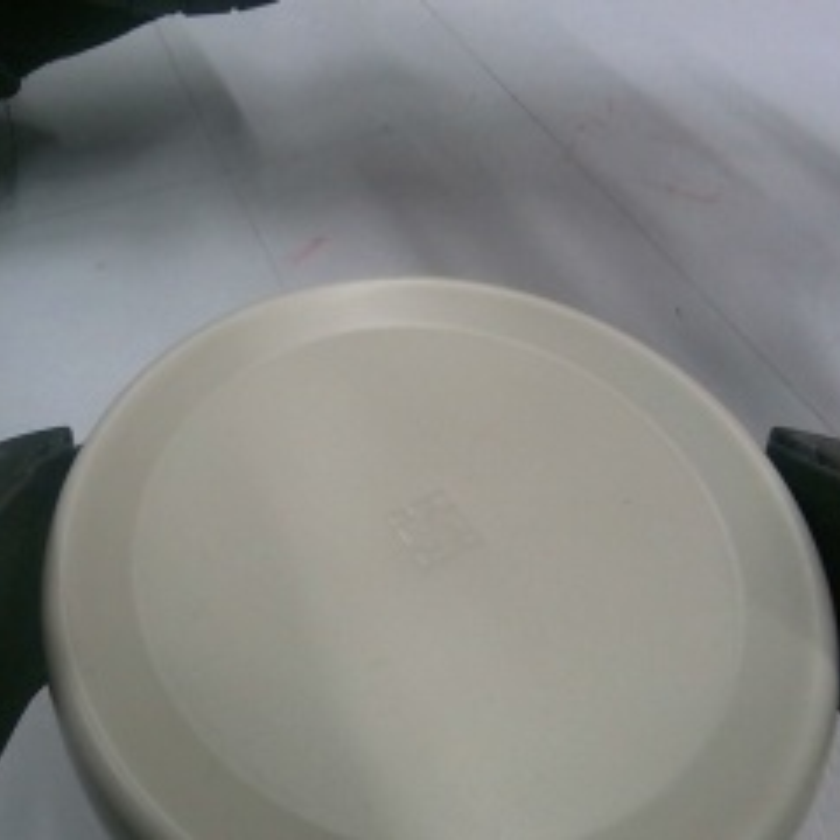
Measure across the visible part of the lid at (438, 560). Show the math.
Actual span: about 7.7 cm
Edge pixels: (50, 560), (813, 560)
Span in the image = 813 - 50 = 763 px
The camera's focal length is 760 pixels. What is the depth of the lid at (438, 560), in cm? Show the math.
Distance from the camera = focal length * actual span / span in the image = 760 * 7.7 / 763 = 7.7 cm
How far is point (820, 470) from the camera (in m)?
0.082
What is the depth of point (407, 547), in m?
0.077
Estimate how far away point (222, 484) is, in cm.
8.1
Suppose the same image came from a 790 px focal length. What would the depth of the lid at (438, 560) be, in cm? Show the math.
Distance from the camera = focal length * actual span / span in the image = 790 * 7.7 / 763 = 8.0 cm
